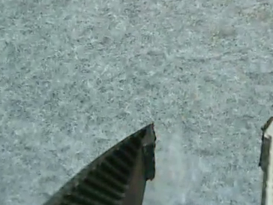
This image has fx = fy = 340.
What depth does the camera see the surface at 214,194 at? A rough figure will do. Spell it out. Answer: one hundred sixty-eight millimetres
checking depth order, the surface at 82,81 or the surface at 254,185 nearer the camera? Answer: the surface at 254,185
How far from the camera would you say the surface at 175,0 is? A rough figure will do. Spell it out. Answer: one hundred eighty-eight millimetres
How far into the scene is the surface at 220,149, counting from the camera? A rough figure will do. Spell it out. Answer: one hundred seventy millimetres
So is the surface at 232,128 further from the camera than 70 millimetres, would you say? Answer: yep
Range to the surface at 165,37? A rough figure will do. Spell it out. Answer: one hundred eighty-six millimetres
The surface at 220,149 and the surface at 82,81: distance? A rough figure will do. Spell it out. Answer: eighty-three millimetres
